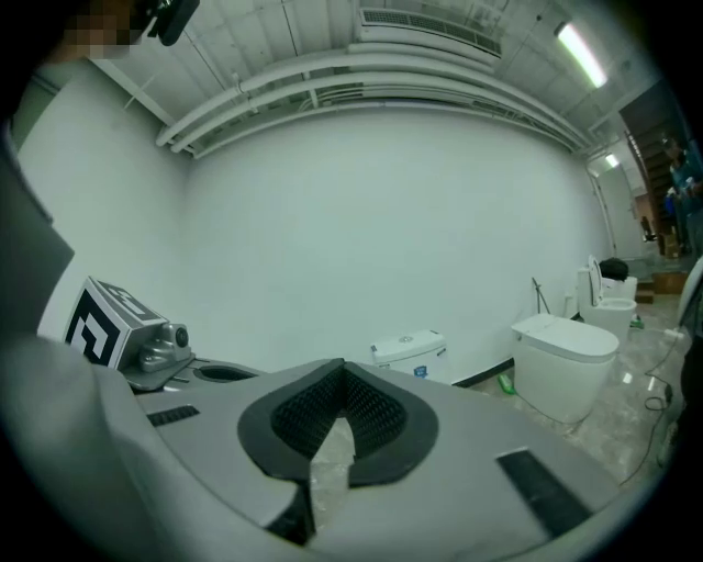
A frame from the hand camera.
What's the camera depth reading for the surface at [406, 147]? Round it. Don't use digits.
one hundred ten centimetres
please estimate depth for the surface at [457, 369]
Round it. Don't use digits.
one hundred two centimetres
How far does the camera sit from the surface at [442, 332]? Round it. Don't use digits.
one hundred four centimetres
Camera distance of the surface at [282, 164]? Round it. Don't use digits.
one hundred nine centimetres
